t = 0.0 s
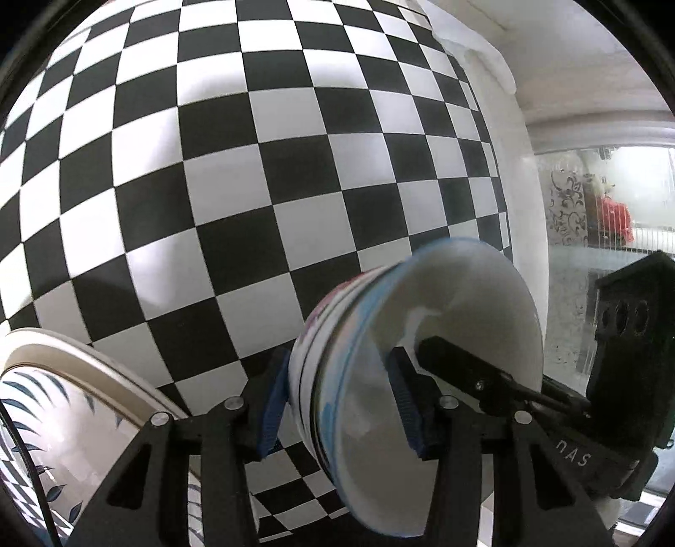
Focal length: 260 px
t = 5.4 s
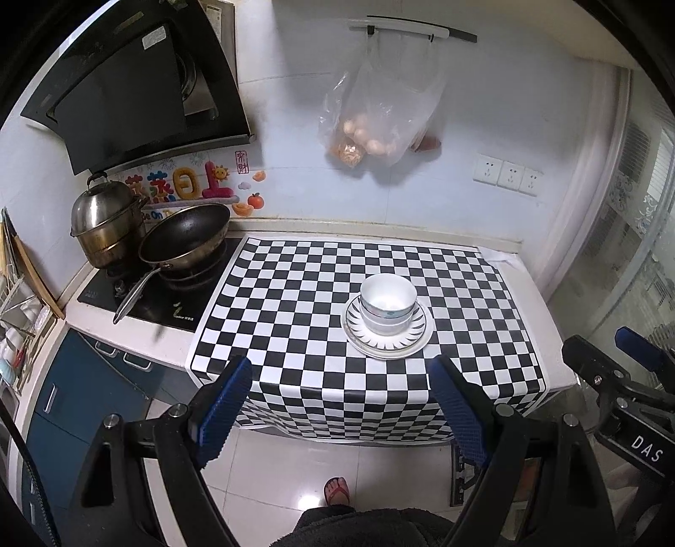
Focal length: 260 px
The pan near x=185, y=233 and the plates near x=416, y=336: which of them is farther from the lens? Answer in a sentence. From the camera's viewpoint, the farther of the pan near x=185, y=233 and the plates near x=416, y=336 is the pan.
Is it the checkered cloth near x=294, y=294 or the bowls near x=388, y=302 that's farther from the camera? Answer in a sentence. Of the checkered cloth near x=294, y=294 and the bowls near x=388, y=302, the one sitting further away is the checkered cloth.
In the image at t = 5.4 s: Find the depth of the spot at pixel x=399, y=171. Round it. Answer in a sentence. Measured from the camera, the spot at pixel x=399, y=171 is 71cm away.
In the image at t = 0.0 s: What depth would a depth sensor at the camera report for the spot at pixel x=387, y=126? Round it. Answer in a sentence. From where the picture was taken, the spot at pixel x=387, y=126 is about 17cm away.
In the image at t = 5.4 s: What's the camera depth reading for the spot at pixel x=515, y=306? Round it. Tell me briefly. The camera depth at the spot at pixel x=515, y=306 is 64cm.
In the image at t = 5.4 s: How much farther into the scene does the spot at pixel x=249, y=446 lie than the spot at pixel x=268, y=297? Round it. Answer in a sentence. Seen from the camera, the spot at pixel x=249, y=446 lies further off than the spot at pixel x=268, y=297 by about 37cm.
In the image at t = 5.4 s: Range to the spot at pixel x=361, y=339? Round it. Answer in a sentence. Measured from the camera, the spot at pixel x=361, y=339 is 53cm away.
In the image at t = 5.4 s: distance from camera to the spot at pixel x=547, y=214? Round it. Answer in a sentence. From the lens, the spot at pixel x=547, y=214 is about 69cm away.
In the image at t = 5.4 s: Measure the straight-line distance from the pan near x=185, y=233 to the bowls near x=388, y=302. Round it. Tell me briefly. Straight-line distance, the pan near x=185, y=233 to the bowls near x=388, y=302: 71cm.
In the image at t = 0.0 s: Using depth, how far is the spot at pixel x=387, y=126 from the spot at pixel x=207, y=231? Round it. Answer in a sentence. Taking depth into account, the spot at pixel x=387, y=126 and the spot at pixel x=207, y=231 are 15cm apart.
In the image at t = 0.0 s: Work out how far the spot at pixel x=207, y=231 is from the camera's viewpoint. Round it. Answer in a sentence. Seen from the camera, the spot at pixel x=207, y=231 lies at a depth of 13cm.
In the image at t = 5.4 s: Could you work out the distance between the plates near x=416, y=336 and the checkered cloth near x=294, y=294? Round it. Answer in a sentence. The straight-line distance between the plates near x=416, y=336 and the checkered cloth near x=294, y=294 is 33cm.
